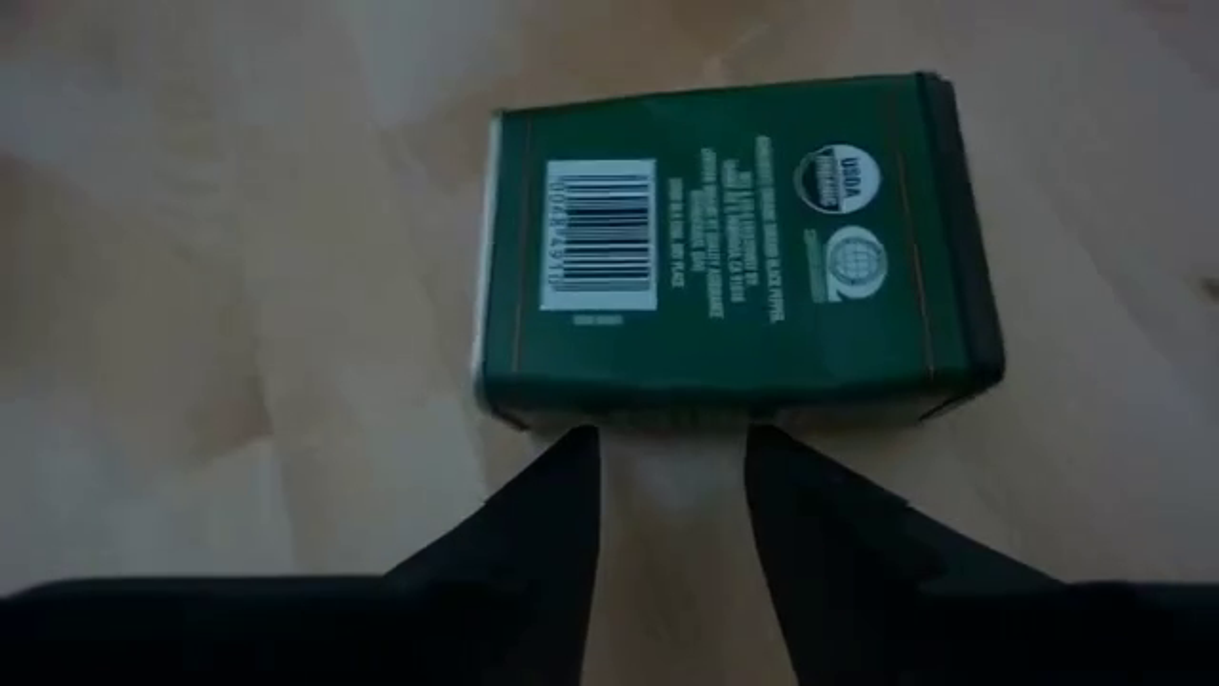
The green tin is at a depth of 0.100m.
From the image, the width of the green tin is estimated at 0.081m.
